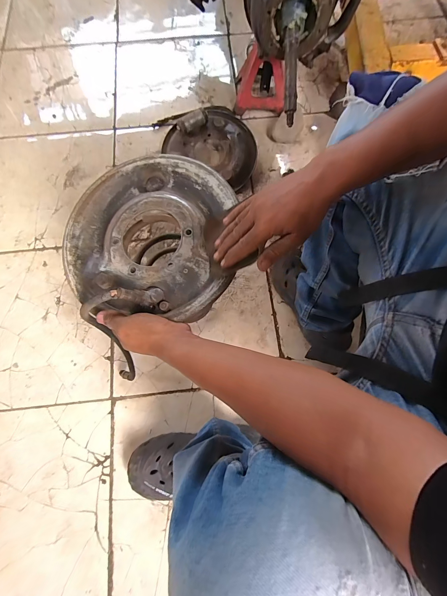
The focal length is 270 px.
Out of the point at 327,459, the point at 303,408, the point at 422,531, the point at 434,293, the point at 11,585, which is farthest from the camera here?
the point at 11,585

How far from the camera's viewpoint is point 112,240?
0.413 meters

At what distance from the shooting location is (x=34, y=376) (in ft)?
2.094

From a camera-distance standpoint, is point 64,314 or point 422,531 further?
point 64,314

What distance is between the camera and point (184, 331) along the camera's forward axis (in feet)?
1.147

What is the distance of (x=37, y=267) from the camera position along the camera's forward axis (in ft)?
2.334

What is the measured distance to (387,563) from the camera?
17.5 cm

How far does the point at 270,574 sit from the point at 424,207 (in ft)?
1.316

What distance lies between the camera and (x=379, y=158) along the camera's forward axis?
276mm

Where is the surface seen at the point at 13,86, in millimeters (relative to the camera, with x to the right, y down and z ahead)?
(-675, -681, 870)

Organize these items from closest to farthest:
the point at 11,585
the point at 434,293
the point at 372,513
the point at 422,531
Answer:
the point at 422,531
the point at 372,513
the point at 434,293
the point at 11,585

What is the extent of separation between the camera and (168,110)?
34.35 inches

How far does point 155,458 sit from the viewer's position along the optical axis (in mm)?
544

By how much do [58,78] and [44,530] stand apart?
125.5cm

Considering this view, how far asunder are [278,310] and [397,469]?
1.696 ft

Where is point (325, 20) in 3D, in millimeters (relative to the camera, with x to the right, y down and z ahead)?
(208, -566, 551)

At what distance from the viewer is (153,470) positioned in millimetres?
534

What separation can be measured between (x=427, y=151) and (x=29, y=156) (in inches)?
39.28

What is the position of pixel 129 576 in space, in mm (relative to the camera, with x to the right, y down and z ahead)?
(-184, 547, 531)

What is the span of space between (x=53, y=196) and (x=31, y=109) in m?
0.343

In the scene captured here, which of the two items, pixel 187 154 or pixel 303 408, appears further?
pixel 187 154

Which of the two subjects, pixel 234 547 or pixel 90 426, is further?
pixel 90 426

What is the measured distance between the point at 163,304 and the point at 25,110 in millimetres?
947
